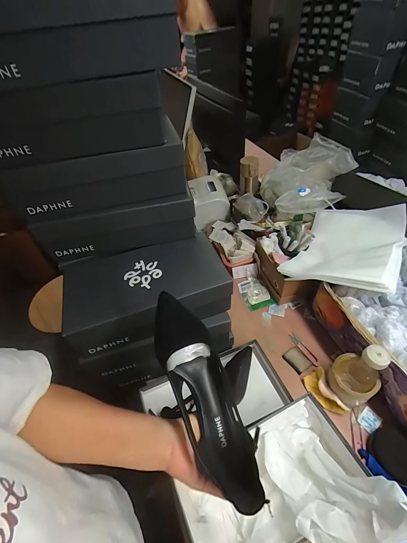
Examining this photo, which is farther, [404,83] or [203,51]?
[203,51]

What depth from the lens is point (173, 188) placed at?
0.490 meters

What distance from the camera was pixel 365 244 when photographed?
2.312 ft

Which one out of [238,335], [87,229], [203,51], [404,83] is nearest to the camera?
[87,229]

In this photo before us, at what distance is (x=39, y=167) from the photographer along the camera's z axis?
1.299 feet

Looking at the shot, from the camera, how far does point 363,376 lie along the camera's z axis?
19.26 inches

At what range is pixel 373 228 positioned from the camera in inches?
28.18

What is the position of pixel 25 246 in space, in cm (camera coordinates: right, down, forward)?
(-110.5, -15.3, 161.1)

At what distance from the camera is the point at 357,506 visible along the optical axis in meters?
0.378

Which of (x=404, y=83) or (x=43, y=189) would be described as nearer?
(x=43, y=189)

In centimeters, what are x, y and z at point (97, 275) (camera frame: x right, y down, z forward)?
(-20.8, 0.7, 50.8)

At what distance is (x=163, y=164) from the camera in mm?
450

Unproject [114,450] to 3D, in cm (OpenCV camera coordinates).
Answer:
(-11.1, 22.2, 32.3)

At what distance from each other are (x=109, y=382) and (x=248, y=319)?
38.4 centimetres

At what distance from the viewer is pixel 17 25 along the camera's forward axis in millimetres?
225

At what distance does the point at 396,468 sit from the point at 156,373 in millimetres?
499

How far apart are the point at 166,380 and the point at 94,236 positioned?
1.186 ft

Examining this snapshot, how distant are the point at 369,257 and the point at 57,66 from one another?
0.671m

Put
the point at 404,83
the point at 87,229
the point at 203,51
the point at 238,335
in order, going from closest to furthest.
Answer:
the point at 87,229 < the point at 238,335 < the point at 404,83 < the point at 203,51

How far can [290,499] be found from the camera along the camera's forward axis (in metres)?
0.430

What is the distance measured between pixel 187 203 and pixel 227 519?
0.561 metres

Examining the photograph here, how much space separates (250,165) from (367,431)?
792 mm

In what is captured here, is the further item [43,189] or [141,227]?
[141,227]
